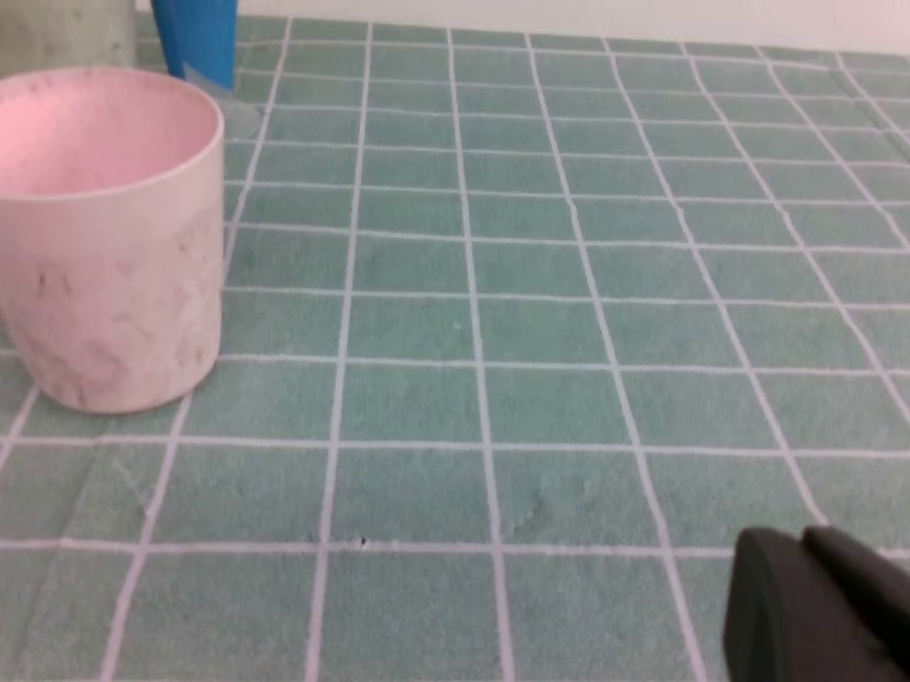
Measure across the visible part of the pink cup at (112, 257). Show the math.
Real size ≈ 10.6 cm
Endpoints: (112, 67), (112, 412)
Size in the image = 412 - 67 = 345 px
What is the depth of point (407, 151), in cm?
42.9
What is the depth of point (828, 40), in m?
0.57
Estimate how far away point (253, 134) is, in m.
0.43
